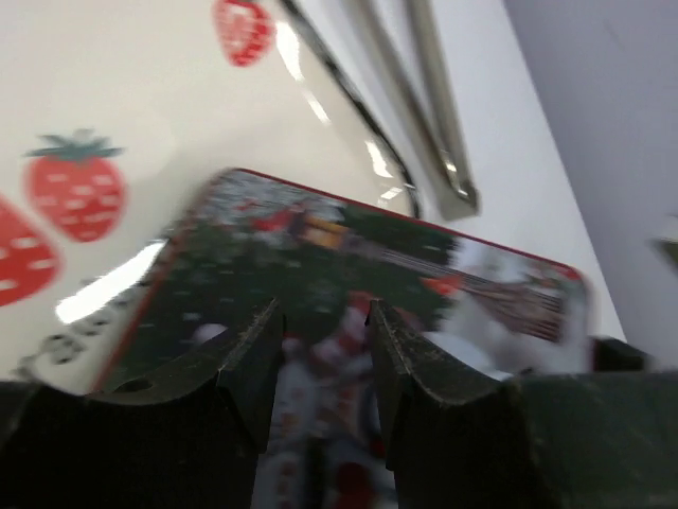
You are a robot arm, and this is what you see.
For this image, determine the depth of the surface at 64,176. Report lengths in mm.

149

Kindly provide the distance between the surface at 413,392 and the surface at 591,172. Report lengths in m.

0.543

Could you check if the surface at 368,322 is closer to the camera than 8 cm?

No.

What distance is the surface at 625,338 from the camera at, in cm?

57.6

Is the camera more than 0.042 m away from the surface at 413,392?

Yes.

